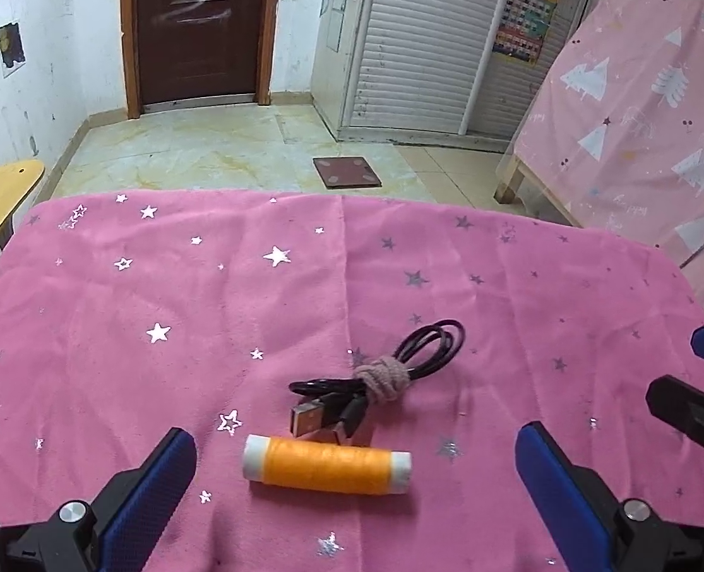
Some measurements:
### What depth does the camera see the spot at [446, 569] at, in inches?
4.3

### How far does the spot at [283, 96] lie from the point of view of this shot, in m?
2.271

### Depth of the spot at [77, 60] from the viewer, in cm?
155.6

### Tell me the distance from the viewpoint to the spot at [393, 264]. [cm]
21.5

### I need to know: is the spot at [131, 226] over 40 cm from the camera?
No

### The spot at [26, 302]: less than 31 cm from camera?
Yes

